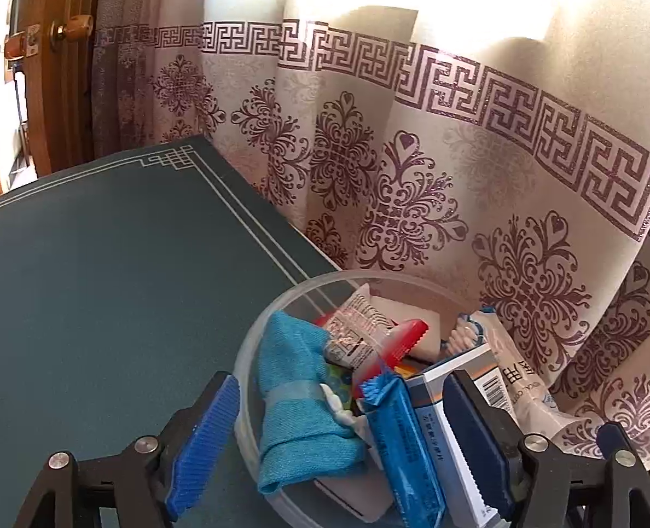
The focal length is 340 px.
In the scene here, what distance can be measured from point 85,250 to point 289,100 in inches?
9.77

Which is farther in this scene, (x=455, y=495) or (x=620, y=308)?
(x=620, y=308)

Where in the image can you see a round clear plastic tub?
[254,339]

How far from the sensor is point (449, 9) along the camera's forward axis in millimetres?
173

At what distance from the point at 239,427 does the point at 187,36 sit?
0.74 m

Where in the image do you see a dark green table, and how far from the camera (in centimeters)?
[68, 284], 24.3 centimeters

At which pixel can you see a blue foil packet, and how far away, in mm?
[407, 459], 128 mm

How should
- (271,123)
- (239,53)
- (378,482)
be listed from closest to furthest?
(378,482) → (271,123) → (239,53)

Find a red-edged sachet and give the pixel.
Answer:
(369, 334)

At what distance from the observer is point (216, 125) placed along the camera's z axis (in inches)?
17.83

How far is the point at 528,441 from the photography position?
6.8 centimetres

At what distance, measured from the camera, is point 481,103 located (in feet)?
0.71

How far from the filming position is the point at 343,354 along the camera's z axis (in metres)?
0.21

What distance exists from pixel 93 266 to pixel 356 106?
0.31 m

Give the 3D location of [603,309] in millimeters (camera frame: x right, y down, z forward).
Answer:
(178, 26, 161)

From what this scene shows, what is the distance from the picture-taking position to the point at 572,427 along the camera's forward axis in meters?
0.18

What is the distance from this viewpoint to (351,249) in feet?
1.35

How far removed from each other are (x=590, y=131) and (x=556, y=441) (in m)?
0.23

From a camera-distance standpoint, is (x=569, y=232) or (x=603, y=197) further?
(x=569, y=232)

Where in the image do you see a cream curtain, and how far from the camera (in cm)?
(451, 131), 23.1 cm

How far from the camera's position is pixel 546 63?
164 millimetres

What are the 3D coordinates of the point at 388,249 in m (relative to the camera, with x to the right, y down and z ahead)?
(0.058, -0.013, 0.303)

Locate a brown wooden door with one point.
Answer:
(62, 38)
